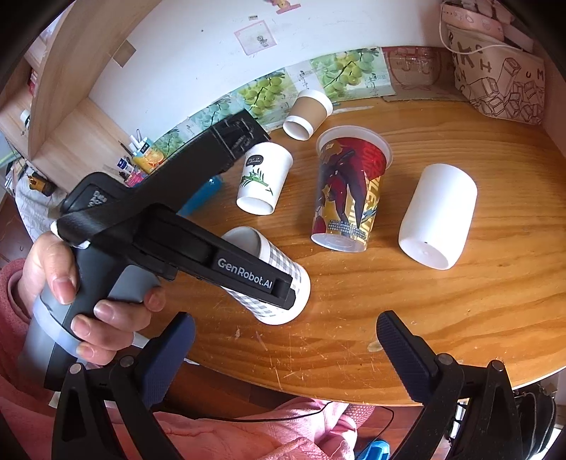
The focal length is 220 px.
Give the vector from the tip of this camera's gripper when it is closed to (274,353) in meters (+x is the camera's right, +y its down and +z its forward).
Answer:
(-0.014, 0.073, 0.084)

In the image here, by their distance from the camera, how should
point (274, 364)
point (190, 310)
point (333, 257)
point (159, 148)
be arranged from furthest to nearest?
point (159, 148) > point (190, 310) > point (333, 257) > point (274, 364)

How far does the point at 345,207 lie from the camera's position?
185 mm

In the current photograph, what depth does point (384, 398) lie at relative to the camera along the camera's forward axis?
147 millimetres

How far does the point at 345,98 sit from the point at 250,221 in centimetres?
34.1

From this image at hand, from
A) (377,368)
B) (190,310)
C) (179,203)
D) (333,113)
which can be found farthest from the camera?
(333,113)

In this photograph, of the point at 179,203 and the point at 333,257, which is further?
the point at 333,257

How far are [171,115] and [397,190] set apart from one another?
0.62 meters

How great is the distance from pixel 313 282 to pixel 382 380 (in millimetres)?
124

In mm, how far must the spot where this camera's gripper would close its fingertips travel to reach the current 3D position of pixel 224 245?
56

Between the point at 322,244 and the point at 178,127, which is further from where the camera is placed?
the point at 178,127

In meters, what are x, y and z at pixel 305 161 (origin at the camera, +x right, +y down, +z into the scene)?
(0.029, -0.142, 0.330)

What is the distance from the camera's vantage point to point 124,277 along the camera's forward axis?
0.341ft

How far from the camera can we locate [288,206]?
29.9 centimetres

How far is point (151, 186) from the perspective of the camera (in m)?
0.09

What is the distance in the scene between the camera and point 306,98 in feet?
1.03

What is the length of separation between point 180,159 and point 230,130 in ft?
0.13

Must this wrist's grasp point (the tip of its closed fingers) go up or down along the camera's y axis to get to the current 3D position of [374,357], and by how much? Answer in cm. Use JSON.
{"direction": "down", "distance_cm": 6.2}

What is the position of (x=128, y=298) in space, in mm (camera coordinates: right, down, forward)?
(-97, 30, 106)

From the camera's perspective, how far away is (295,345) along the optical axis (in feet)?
0.68

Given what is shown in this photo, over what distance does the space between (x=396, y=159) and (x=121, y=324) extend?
0.34 meters

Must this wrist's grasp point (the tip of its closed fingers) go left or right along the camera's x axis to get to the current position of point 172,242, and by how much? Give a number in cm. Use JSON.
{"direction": "left", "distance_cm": 5.3}

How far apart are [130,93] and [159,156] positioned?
0.813ft

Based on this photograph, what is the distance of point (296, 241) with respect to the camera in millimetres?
265

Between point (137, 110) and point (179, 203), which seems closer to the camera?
point (179, 203)

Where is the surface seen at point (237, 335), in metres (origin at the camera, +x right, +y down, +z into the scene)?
(-0.059, 0.101, 0.241)

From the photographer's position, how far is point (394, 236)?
8.42 inches
